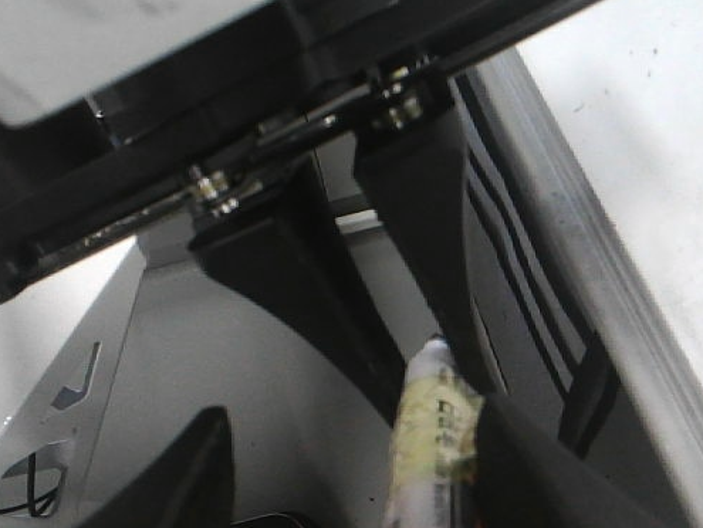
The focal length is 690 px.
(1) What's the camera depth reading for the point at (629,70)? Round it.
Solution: 9 inches
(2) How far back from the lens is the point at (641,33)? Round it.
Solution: 9 inches
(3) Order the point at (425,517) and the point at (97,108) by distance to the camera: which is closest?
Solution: the point at (425,517)
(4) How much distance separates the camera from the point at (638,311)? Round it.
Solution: 8 inches
